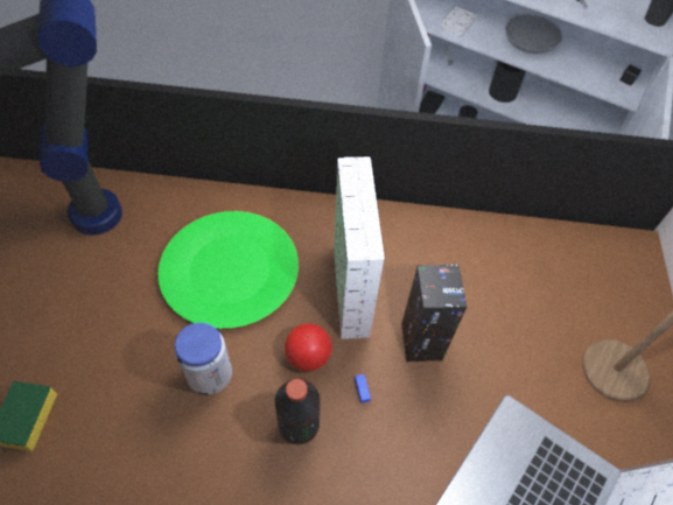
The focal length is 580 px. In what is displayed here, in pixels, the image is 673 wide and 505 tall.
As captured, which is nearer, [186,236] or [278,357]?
[278,357]

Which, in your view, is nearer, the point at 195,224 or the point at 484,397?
the point at 484,397

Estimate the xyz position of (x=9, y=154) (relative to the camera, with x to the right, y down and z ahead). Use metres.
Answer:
(-0.727, -0.218, 1.308)

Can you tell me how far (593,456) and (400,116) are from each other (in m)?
0.675

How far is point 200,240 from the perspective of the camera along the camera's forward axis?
1170 mm

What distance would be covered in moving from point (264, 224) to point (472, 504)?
2.113 feet

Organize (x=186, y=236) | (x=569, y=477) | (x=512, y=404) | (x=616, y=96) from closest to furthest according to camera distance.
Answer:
(x=569, y=477) → (x=512, y=404) → (x=186, y=236) → (x=616, y=96)

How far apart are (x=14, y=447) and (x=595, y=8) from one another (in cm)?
162.6

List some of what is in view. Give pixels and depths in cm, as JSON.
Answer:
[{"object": "sponge", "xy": [22, 415], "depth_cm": 93.7}, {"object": "jar", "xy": [203, 358], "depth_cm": 89.8}, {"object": "bottle", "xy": [298, 411], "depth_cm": 85.7}, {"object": "box", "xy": [433, 311], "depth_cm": 89.1}]

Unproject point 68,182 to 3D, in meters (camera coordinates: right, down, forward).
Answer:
(-0.491, -0.128, 1.074)

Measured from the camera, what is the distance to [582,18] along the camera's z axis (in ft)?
4.903

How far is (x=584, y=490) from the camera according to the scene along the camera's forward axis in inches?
36.19

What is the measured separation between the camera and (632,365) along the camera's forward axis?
104.1 cm

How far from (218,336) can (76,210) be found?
0.468 metres

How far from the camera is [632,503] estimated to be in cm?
84.0

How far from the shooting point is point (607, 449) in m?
0.970

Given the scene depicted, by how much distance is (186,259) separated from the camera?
45.08 inches

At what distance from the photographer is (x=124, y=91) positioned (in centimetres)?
111.3
